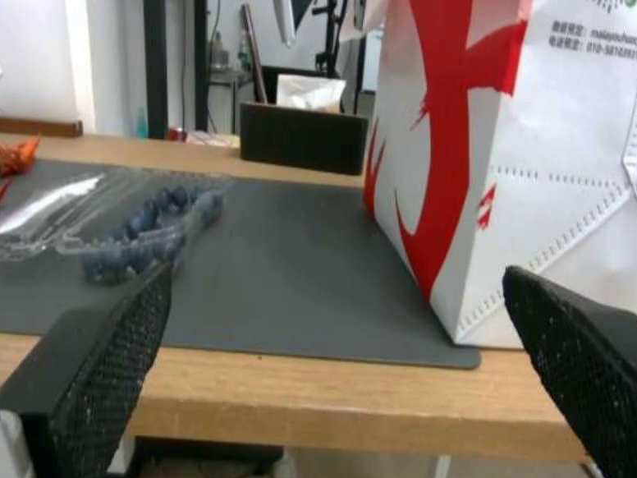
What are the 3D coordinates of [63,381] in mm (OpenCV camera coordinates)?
(-47, 20, 70)

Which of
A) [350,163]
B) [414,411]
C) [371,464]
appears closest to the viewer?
[414,411]

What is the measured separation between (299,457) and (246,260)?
3.265 ft

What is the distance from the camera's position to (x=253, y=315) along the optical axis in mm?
294

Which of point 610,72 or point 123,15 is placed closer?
point 610,72

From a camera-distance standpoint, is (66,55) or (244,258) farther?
(66,55)

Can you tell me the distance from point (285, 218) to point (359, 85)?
2.179 meters

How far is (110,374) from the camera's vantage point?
83 mm

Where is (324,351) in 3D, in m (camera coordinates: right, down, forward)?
(0.003, 0.057, 0.264)

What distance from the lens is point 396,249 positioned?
1.335 ft

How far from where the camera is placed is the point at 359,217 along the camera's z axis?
0.519m

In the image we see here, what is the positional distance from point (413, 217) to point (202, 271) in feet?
0.613

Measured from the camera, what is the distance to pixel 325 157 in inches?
28.45

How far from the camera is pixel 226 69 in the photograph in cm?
183.8

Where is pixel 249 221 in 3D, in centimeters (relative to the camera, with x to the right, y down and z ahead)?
(-8.1, -1.5, 46.6)

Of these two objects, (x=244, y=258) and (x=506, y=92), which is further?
(x=244, y=258)

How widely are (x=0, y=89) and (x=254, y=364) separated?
82.4 cm

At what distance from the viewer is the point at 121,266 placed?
0.309 meters

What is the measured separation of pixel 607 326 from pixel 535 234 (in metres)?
0.196

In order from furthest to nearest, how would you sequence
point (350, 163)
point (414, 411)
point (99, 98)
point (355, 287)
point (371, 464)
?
point (371, 464)
point (99, 98)
point (350, 163)
point (355, 287)
point (414, 411)

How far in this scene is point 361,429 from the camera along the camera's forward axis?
224 millimetres

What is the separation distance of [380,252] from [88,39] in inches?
27.84

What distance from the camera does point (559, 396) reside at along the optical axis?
9.6 cm
